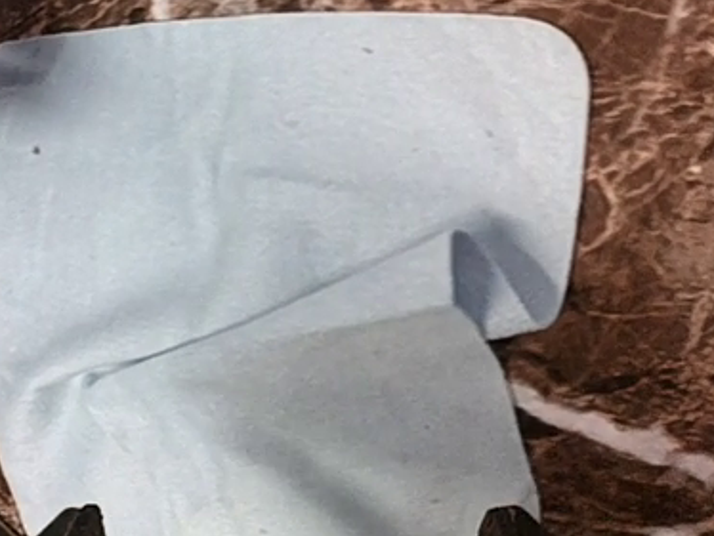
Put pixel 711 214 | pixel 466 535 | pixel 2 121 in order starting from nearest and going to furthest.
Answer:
1. pixel 711 214
2. pixel 466 535
3. pixel 2 121

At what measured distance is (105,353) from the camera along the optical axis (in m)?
0.131

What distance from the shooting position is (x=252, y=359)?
11.8 centimetres

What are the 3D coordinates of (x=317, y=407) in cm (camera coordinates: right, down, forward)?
(-0.7, 2.5, 11.5)

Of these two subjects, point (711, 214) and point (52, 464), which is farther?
point (52, 464)

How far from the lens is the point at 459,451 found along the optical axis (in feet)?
0.353

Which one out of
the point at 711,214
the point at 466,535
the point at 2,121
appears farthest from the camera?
the point at 2,121

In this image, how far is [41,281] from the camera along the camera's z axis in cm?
13.6

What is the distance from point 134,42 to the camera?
11.8cm

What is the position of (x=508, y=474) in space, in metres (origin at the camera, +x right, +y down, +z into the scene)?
(0.026, 0.035, 0.105)

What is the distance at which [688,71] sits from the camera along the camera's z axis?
0.282ft

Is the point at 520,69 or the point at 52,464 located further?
the point at 52,464

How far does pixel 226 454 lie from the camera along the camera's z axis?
124 millimetres

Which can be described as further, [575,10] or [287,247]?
[287,247]

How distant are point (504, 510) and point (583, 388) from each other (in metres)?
0.023

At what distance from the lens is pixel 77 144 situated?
0.414 feet

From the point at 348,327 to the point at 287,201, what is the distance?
0.078 ft

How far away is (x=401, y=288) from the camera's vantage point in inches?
3.91

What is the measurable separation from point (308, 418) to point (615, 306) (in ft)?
0.185

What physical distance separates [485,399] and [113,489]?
88mm

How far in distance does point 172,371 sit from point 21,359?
0.155ft

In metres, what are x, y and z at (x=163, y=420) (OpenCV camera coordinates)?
(-0.039, 0.032, 0.127)

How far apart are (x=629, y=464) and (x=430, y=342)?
1.55 inches
